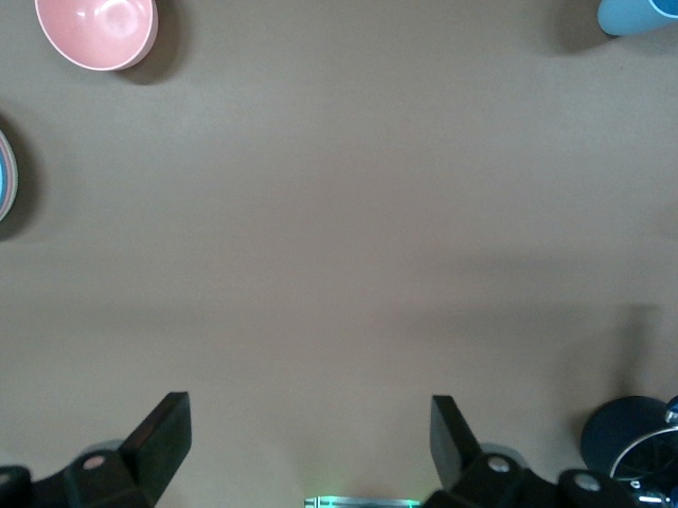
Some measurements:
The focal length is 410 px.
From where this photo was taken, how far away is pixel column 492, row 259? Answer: roughly 57.9 cm
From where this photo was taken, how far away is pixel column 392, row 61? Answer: roughly 52.0 cm
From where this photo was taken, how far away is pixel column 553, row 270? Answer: roughly 58.1 cm
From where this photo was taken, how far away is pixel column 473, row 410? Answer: roughly 63.7 cm
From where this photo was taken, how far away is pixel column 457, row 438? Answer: roughly 11.7 cm
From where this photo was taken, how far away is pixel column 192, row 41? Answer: roughly 52.1 cm
